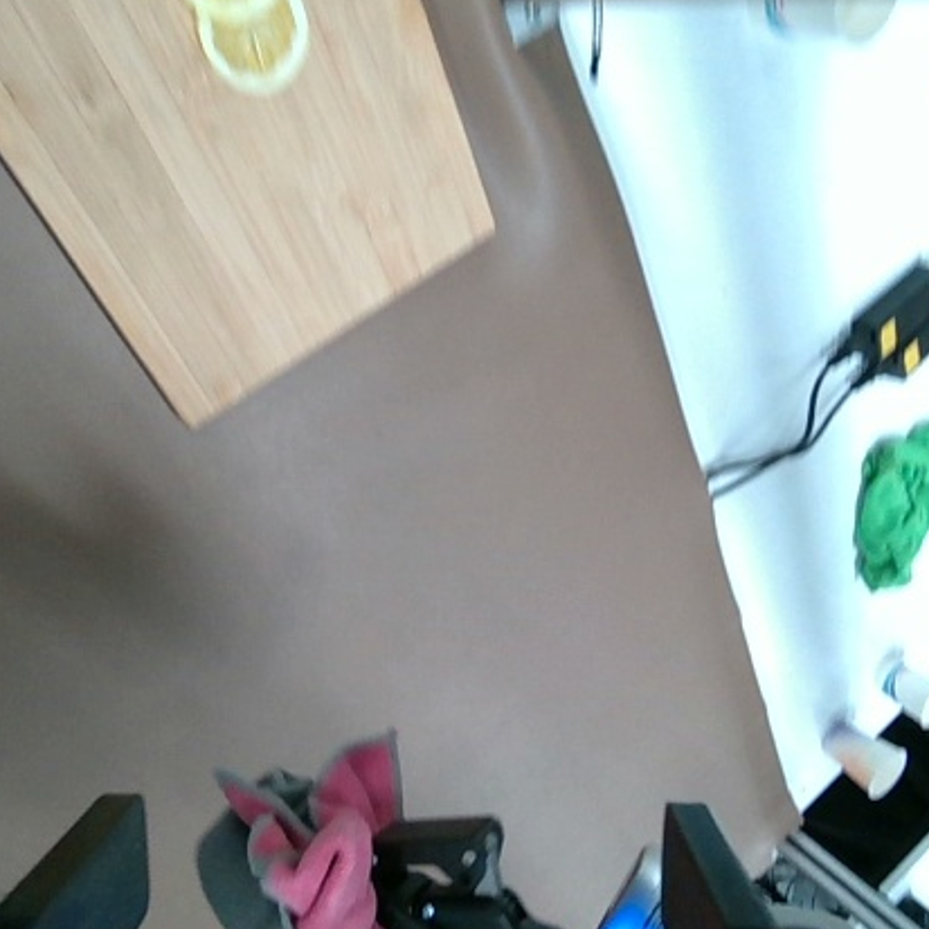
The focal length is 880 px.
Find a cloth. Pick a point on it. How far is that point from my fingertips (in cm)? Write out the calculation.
Where the fingertips would meet: at (406, 849), depth ≈ 16.4 cm
Cloth: at (907, 489), depth ≈ 102.7 cm
Forward = object depth − fingertip depth = 102.7 − 16.4 = 86.3 cm
Right of the fingertips ≈ 53.9 cm
Down from the fingertips ≈ -9.9 cm
Straight-line distance = √(forward² + right² + down²) = √(86.3² + 53.9² + (-9.9)²) = 102.2 cm
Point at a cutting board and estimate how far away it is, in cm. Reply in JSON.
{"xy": [237, 223], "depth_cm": 48.4}
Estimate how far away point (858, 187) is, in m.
0.781
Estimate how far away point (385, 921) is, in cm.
34.0
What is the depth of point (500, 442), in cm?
67.0
